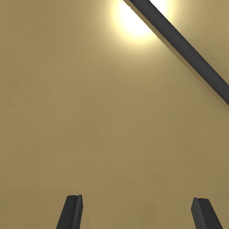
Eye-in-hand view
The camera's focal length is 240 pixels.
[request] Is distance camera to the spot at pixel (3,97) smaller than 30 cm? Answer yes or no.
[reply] Yes
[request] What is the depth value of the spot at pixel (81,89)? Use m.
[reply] The depth is 0.200 m.
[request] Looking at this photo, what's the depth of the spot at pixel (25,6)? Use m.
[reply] 0.191 m or so.
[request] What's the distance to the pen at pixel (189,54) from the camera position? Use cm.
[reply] About 19.0 cm from the camera.
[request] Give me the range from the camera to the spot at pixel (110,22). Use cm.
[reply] Roughly 19.5 cm from the viewpoint.
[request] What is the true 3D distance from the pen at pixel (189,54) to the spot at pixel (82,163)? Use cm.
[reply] roughly 12.8 cm
